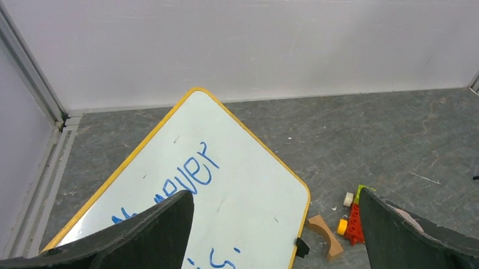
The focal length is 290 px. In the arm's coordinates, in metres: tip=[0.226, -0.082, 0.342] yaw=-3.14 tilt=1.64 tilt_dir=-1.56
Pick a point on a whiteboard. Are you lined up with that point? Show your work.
Whiteboard: pixel (200, 155)
Going straight down, the gripper lands: below the picture
Gap right in the picture ≈ -0.090 m
Gap up in the picture ≈ 0.185 m
Picture right, in the arm's axes = (cos(yaw), sin(yaw)) = (cos(-3.14), sin(-3.14)) = (-1.000, -0.002)
Picture up, in the arm's axes = (-sin(yaw), cos(yaw)) = (0.002, -1.000)
Move = gap right × picture right + gap up × picture up = -0.090 × (-1.000, -0.002) + 0.185 × (0.002, -1.000) = (0.090, -0.185) m
Target = tip + move = (0.226, -0.082) + (0.090, -0.185) = (0.316, -0.267) m
Distance to move = √(0.090² + (-0.185)²) = 0.206 m
Lined up (within 0.02 m)? 0.206 ≥ 0.02, so no
